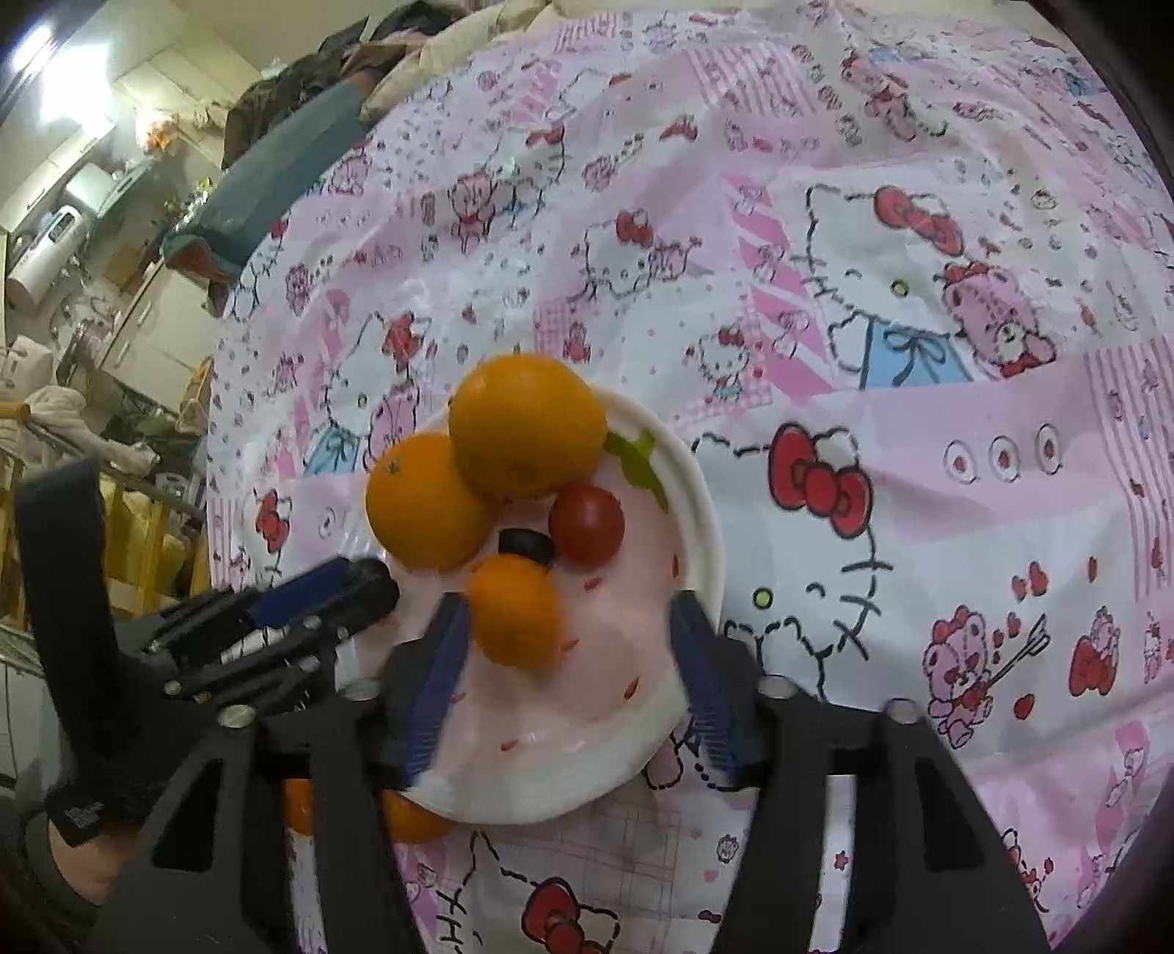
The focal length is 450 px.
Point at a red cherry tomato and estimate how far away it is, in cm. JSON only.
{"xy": [585, 521], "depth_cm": 17.4}
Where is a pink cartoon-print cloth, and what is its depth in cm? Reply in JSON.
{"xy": [874, 260], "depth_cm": 15.7}
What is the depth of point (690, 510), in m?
0.157
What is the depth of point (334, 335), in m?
0.324
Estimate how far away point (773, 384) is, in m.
0.166
